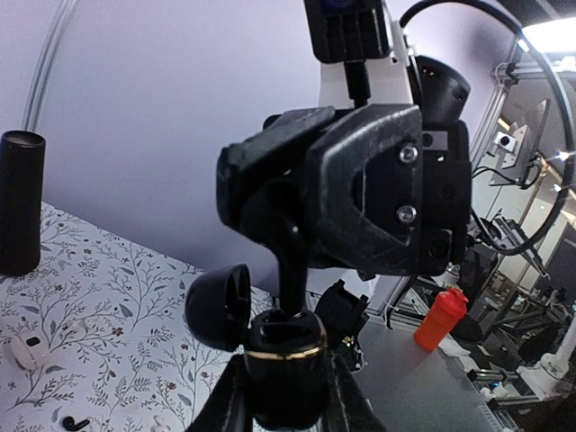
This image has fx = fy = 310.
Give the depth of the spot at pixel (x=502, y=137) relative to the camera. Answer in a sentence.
Its depth is about 25 inches.
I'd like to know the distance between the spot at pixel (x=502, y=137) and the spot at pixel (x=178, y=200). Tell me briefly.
Somewhere around 32 inches.
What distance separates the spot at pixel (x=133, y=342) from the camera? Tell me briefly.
Looks like 15 inches.
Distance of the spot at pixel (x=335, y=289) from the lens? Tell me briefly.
Close to 19 inches.
